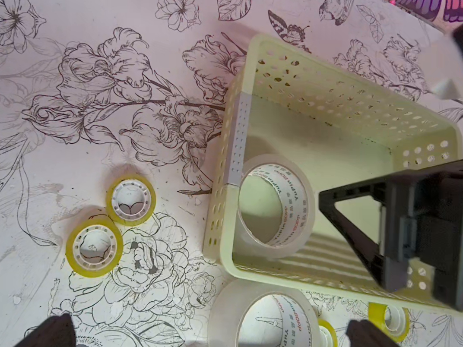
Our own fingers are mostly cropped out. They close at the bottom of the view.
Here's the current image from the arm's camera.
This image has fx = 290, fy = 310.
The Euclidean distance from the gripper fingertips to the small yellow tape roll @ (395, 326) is 14.7 in.
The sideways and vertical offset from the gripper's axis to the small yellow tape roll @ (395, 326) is 9.1 in right and 9.3 in down.
